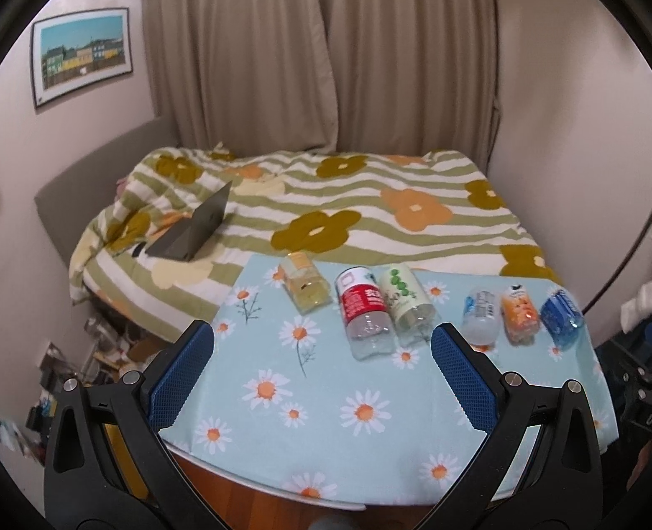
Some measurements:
pixel (x=492, y=107) depth value (inches):
41.1
pixel (x=414, y=459)/pixel (x=128, y=111) farther from lens:
pixel (x=128, y=111)
pixel (x=351, y=190) to pixel (x=198, y=230) dist (inches):
23.8
camera range to pixel (x=432, y=428) (inches):
10.4
